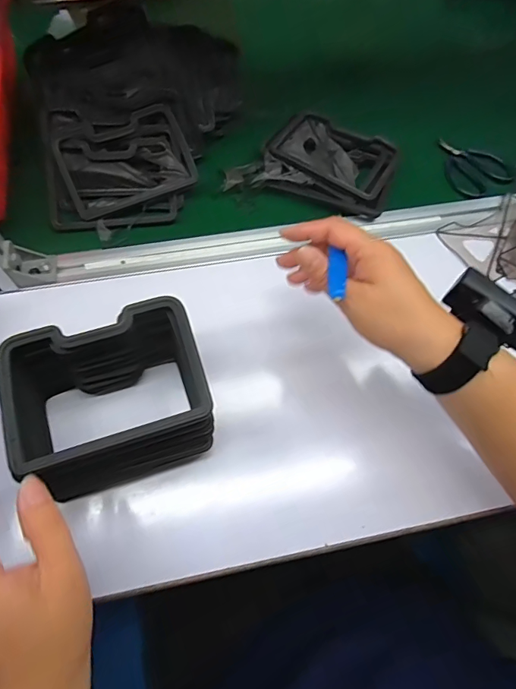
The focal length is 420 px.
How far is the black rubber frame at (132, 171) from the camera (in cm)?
49.2
